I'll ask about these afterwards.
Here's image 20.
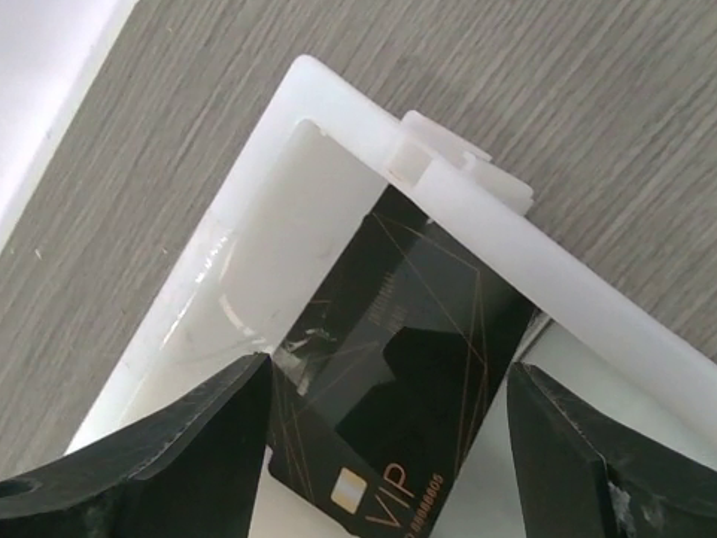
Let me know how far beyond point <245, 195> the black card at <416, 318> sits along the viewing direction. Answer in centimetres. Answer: around 3.3 centimetres
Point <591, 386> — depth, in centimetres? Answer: around 17.9 centimetres
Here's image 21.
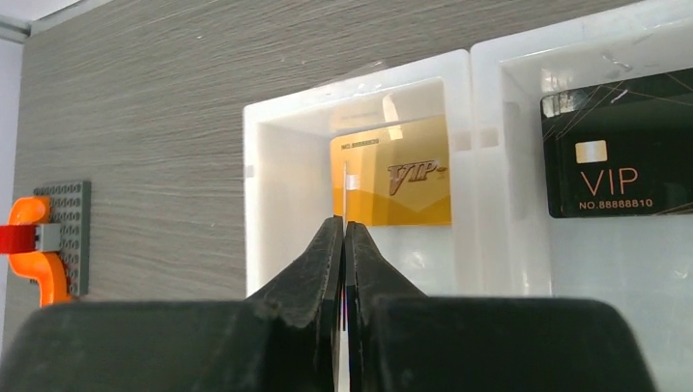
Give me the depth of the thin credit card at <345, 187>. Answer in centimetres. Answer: around 23.5 centimetres
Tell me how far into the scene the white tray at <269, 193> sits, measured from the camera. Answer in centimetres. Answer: around 21.5 centimetres
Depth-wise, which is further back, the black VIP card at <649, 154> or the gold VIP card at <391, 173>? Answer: the gold VIP card
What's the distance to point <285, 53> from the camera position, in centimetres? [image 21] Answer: around 30.9 centimetres
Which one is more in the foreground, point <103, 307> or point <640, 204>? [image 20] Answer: point <640, 204>
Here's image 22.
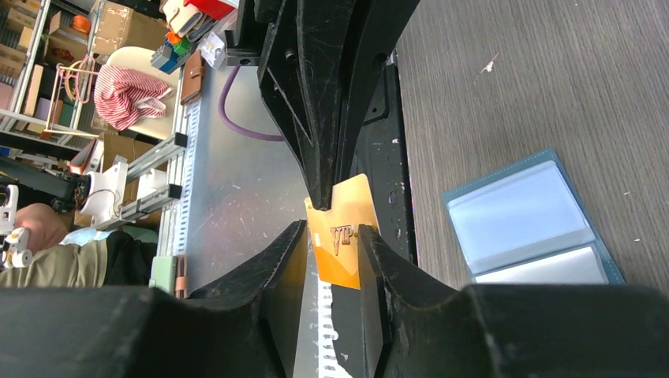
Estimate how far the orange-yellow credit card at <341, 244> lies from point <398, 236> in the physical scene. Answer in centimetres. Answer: around 19.8 centimetres
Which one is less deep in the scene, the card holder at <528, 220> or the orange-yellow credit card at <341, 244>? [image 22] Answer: the orange-yellow credit card
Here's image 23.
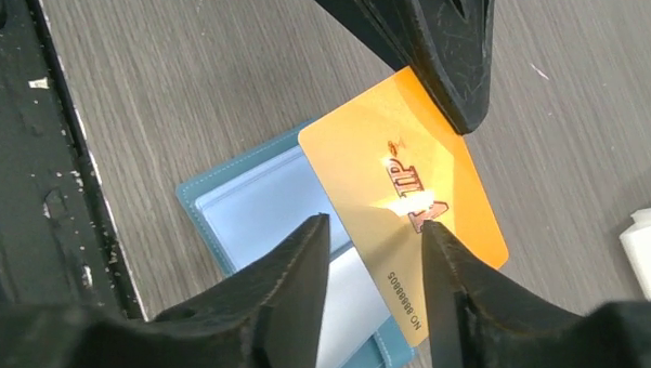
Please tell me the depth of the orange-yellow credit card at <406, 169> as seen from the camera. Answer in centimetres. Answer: around 15.1 centimetres
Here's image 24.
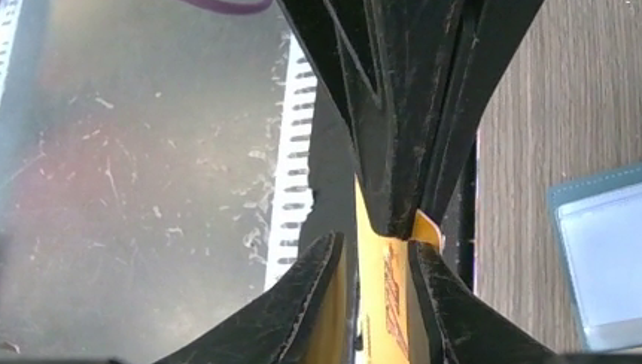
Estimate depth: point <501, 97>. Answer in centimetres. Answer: around 34.4 centimetres
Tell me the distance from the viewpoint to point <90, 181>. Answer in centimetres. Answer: around 52.3 centimetres
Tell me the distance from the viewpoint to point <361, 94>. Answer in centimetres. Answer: around 15.3 centimetres
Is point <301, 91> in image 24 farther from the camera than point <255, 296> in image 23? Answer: yep
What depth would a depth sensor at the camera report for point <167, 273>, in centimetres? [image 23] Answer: around 27.3 centimetres
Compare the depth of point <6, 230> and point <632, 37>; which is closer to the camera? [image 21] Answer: point <632, 37>
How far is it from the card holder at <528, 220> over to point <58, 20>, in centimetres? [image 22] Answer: around 431.6 centimetres
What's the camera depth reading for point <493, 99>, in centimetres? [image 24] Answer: around 34.6 centimetres
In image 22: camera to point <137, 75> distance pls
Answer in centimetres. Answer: around 144.1 centimetres
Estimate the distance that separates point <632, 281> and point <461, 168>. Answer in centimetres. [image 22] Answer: around 15.7 centimetres
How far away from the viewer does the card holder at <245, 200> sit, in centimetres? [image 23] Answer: around 28.5 centimetres
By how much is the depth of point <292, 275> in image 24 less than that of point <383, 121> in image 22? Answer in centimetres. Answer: 29.1 centimetres
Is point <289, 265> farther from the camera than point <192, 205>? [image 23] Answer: nope
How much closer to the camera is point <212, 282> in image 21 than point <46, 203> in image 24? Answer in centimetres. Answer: 19.8 centimetres
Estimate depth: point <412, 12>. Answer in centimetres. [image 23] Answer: around 12.9 centimetres
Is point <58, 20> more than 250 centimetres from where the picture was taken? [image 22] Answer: yep
